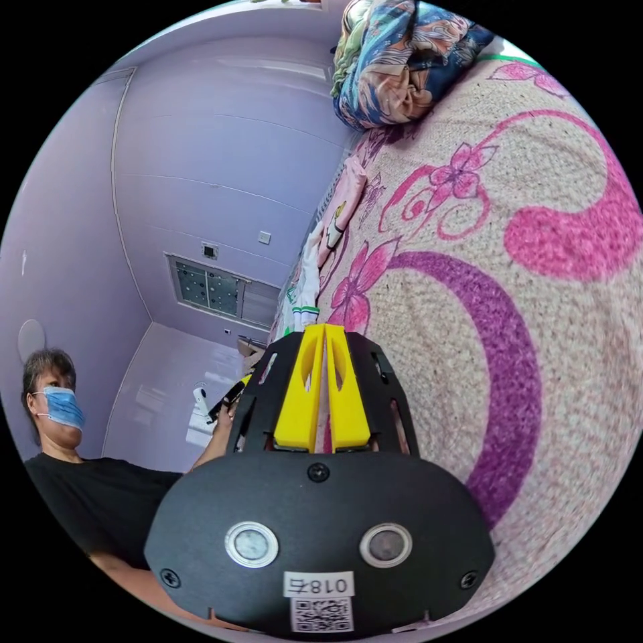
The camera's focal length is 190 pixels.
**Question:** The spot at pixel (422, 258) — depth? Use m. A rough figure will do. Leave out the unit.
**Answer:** 0.10

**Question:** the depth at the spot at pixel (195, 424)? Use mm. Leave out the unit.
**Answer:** 2205

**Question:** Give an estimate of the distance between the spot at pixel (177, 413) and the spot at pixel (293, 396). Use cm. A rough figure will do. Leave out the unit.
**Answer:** 325

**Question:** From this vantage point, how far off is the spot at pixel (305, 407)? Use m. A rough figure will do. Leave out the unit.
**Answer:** 0.07

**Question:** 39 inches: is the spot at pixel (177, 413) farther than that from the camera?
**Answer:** yep

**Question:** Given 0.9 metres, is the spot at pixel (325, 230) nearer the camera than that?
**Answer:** yep

